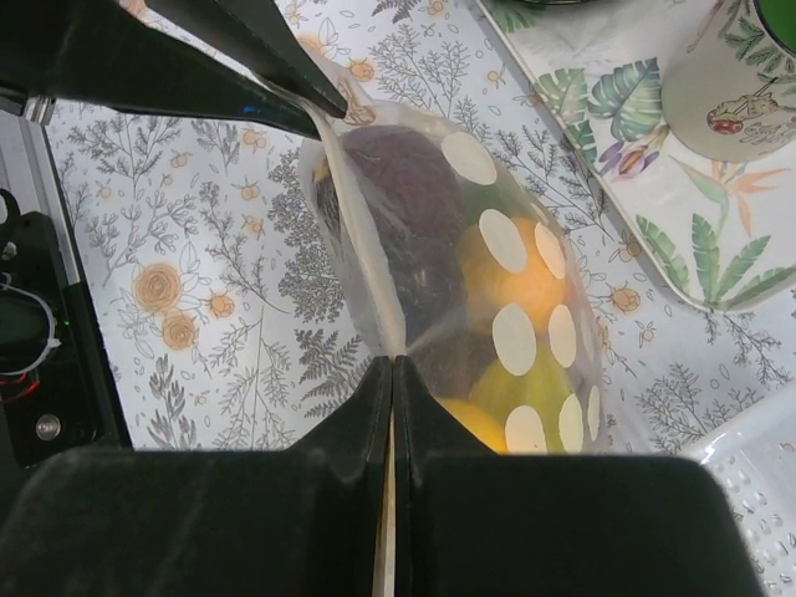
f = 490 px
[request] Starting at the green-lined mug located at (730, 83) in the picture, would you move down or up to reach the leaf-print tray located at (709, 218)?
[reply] down
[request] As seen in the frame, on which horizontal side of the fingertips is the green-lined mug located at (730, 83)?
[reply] right
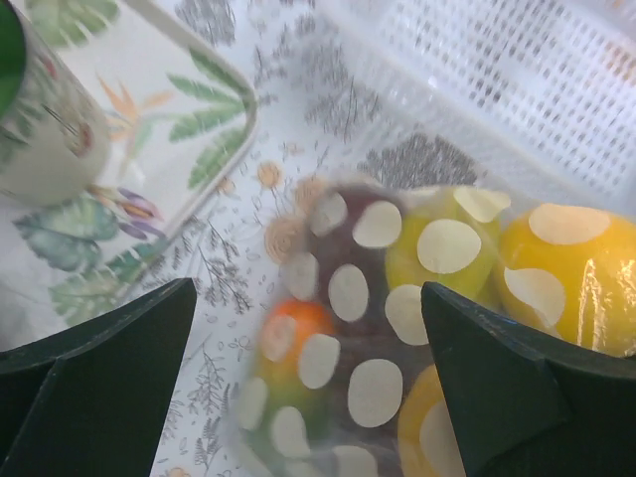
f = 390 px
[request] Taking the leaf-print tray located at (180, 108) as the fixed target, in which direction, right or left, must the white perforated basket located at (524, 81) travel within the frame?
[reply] left
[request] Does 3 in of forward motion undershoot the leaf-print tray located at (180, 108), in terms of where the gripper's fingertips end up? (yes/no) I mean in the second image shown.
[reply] yes
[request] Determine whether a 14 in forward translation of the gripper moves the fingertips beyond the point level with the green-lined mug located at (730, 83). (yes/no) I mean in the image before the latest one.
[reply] yes
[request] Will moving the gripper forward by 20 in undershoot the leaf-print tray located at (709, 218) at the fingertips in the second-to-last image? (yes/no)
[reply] no
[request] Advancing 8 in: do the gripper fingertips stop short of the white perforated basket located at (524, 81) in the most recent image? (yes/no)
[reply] yes
